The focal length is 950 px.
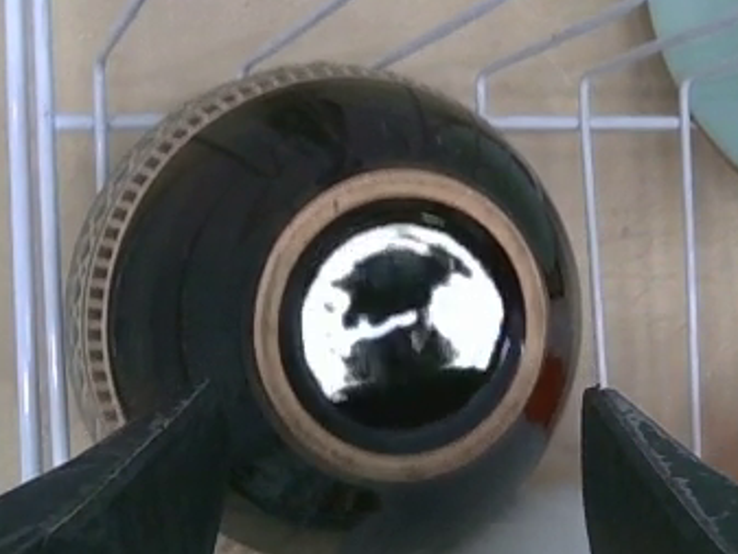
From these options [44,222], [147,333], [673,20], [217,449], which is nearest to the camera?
[217,449]

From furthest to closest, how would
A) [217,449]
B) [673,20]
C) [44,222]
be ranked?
[673,20], [44,222], [217,449]

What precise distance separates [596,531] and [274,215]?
71 mm

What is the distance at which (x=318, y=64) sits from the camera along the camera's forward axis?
190 mm

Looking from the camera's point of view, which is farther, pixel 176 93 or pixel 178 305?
pixel 176 93

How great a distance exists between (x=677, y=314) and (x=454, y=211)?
0.139 m

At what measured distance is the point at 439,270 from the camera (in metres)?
0.162

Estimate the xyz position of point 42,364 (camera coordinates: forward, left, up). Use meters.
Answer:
(0.232, 0.077, -0.021)

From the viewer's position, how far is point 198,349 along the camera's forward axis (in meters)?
0.159

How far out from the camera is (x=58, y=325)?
23.2 cm

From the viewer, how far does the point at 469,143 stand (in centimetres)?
17.7

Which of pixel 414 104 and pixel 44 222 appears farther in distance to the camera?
pixel 44 222

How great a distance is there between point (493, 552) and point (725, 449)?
122mm

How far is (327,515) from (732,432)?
0.164 m

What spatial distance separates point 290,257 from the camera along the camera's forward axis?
6.16 inches

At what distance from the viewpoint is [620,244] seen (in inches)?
10.70

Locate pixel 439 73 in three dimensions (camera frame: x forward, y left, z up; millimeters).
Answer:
(258, -20, 56)

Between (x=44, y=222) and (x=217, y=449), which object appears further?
(x=44, y=222)

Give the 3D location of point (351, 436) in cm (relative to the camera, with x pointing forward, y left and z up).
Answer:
(15.9, 0.3, -2.7)

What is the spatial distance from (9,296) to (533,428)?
0.129m

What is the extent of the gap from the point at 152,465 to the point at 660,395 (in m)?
0.197

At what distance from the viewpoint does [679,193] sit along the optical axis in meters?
0.277

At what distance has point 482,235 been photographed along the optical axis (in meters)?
0.164
